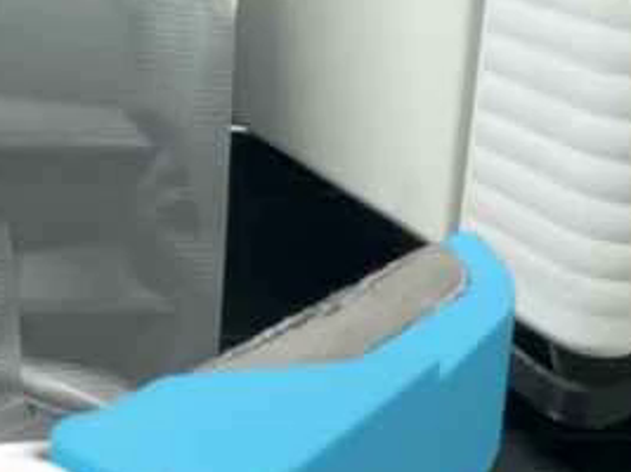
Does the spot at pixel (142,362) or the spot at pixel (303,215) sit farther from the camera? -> the spot at pixel (303,215)
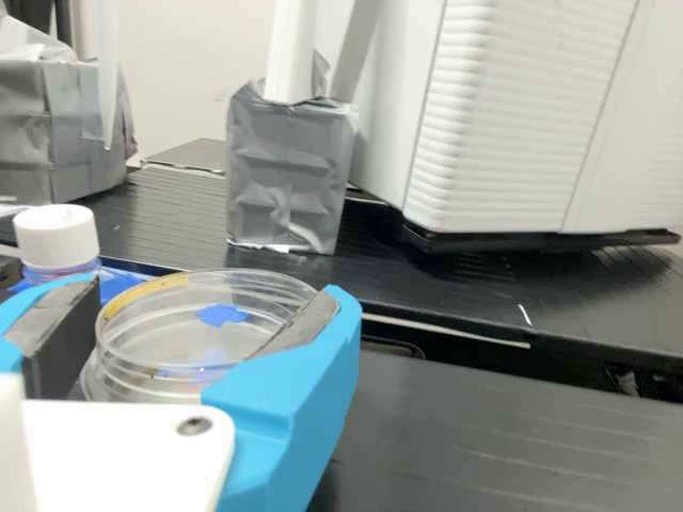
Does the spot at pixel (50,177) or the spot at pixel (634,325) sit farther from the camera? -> the spot at pixel (50,177)
